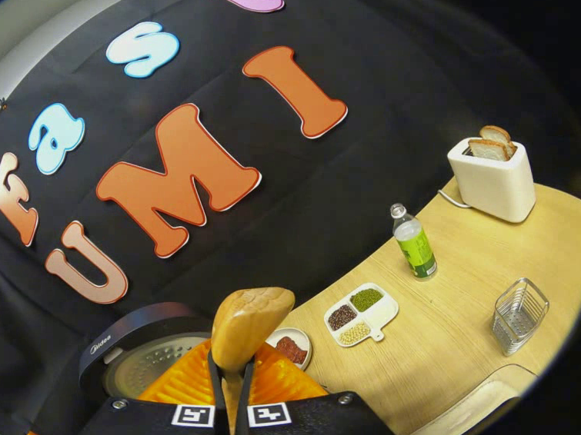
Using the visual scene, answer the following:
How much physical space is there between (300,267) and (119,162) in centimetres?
59.9

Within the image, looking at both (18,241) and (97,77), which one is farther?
(18,241)

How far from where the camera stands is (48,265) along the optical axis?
0.521 meters

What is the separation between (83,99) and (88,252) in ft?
1.755

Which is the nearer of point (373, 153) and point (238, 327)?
point (238, 327)

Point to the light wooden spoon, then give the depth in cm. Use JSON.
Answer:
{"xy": [250, 326], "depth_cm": 9.7}

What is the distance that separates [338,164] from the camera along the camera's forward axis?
642 mm

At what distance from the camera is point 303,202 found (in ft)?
2.139

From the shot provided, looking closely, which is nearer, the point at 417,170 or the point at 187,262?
the point at 187,262

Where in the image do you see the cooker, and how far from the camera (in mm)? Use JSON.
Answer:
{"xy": [141, 356], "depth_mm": 197}

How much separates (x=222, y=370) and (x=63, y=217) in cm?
75.5

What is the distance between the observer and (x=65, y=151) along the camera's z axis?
0.454 meters

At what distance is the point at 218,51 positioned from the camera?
494 mm

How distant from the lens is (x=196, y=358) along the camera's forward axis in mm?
99

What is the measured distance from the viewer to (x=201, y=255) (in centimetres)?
63.0

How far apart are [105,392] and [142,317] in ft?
0.476

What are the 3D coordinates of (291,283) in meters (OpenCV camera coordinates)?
(0.008, 0.220, 0.711)

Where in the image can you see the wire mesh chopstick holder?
(518, 314)

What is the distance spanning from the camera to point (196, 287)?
25.76 inches

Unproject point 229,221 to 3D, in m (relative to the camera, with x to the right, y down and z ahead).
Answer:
(-0.156, 0.012, 0.621)
